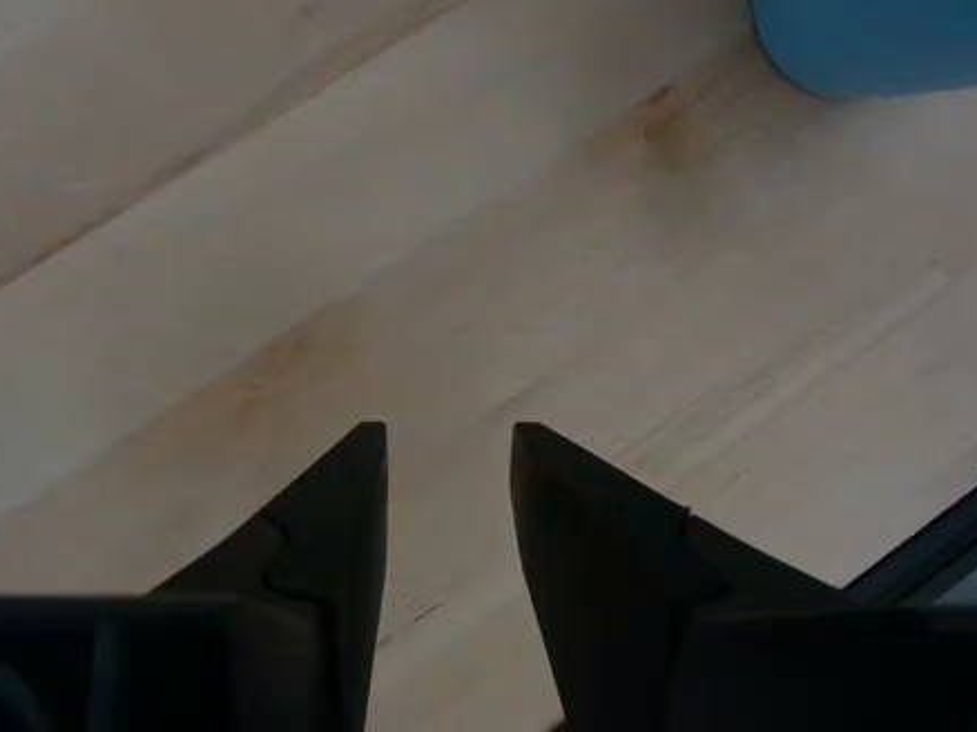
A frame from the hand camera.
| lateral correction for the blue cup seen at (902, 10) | Right. |
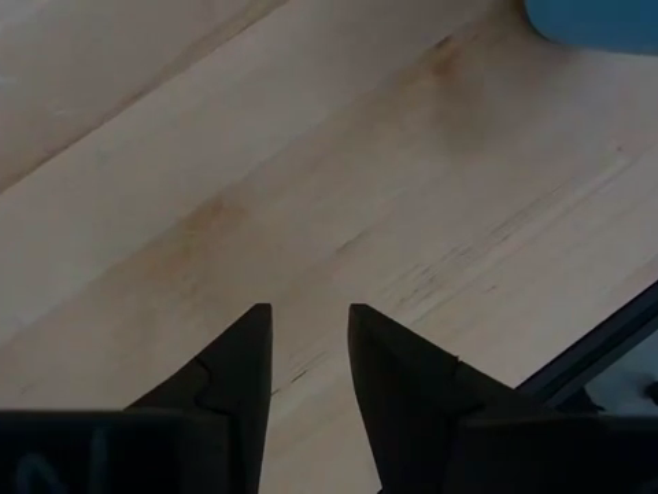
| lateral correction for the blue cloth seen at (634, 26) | Right. |
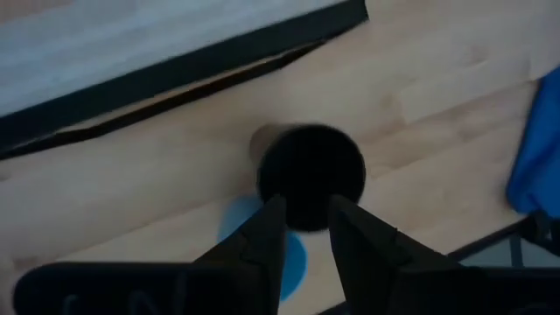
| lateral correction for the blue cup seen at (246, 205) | Left. |
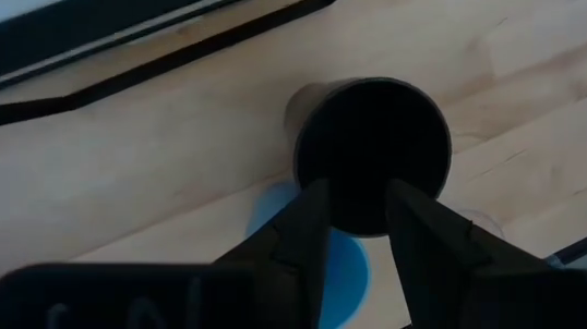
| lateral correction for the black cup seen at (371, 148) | Right. |
